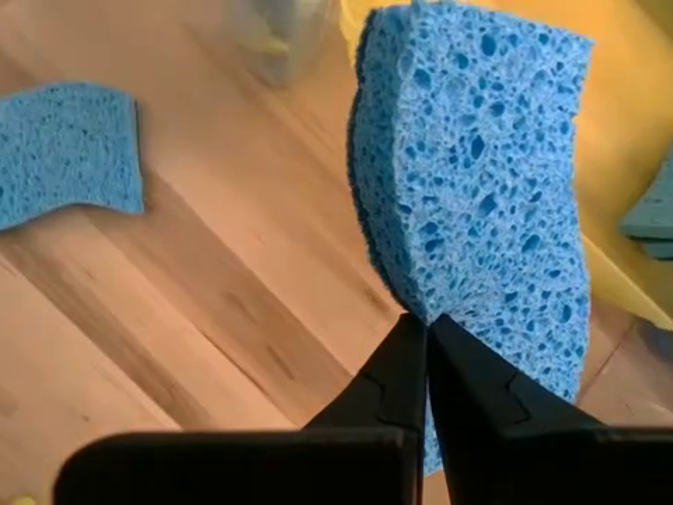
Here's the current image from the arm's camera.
Is the blue sponge located at (x=484, y=169) or point (x=41, y=119) the nearer one?
[A] the blue sponge located at (x=484, y=169)
[B] point (x=41, y=119)
=> [A] the blue sponge located at (x=484, y=169)
Say how far point (x=237, y=118) is from the blue sponge located at (x=484, y=169).
[A] 34.9 inches
[B] 7.9 inches
[C] 21.3 inches
[D] 13.0 inches
=> [B] 7.9 inches
Estimate how far point (x=125, y=157) lies from point (x=440, y=330) in the physical scene.
[A] 12.3 inches
[B] 17.6 inches
[C] 8.6 inches
=> [C] 8.6 inches
Compute the norm of the vector from point (x=41, y=119) to point (x=218, y=153).
[A] 0.6 inches
[B] 3.4 inches
[C] 1.1 inches
[D] 2.0 inches
=> [B] 3.4 inches
